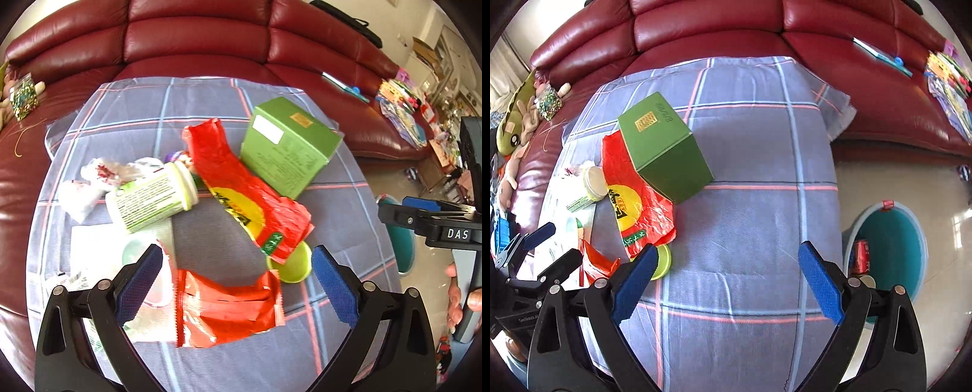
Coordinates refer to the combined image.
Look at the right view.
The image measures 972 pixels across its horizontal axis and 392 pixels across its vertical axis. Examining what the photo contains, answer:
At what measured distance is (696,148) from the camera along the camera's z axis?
0.564 ft

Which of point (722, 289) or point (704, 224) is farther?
point (704, 224)

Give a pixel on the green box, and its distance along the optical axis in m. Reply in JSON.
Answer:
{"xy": [665, 150], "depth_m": 0.149}

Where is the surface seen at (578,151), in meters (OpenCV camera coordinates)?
(-0.345, -0.098, 0.313)

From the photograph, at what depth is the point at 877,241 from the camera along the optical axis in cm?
34.9

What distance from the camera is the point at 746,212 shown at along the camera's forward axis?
22.0cm

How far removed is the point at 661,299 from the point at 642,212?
4.53 inches

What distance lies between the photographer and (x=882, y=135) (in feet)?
1.310

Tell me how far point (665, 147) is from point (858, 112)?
1.589 ft

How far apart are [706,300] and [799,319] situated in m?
0.111

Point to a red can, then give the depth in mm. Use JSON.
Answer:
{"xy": [860, 256], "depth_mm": 362}

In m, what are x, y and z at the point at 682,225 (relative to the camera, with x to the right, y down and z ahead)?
(-0.056, 0.039, 0.224)

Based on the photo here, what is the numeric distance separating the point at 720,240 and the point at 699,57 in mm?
592

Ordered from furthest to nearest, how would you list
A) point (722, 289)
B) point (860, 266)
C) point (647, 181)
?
point (860, 266) > point (722, 289) > point (647, 181)

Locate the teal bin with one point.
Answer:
(890, 253)

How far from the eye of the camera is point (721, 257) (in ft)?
0.669

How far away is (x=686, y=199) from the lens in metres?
0.231

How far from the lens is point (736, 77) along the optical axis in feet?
1.053

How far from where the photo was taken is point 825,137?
0.248 meters

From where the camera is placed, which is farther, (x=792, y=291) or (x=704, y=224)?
(x=704, y=224)
